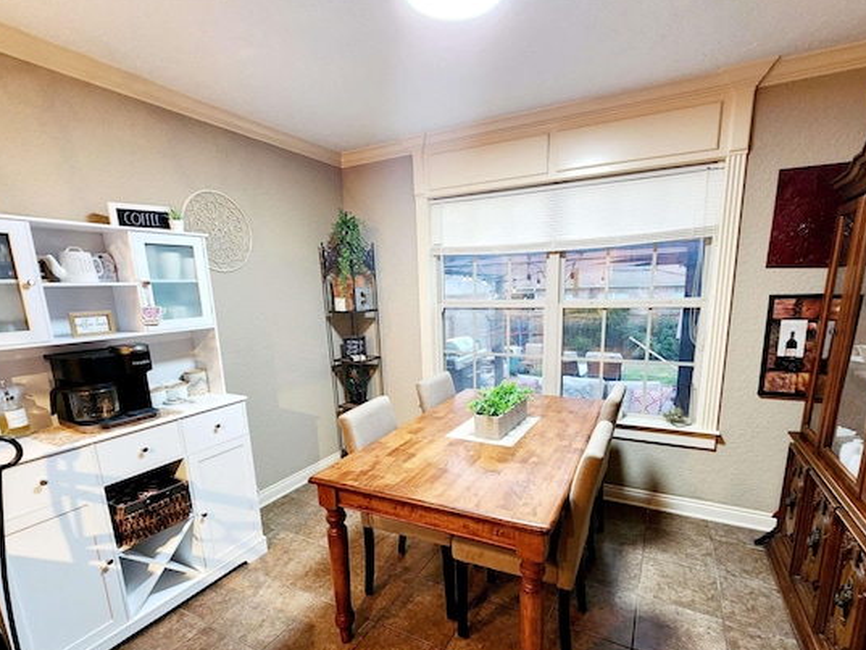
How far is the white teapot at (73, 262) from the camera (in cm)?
180.3
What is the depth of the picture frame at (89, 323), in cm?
188.6
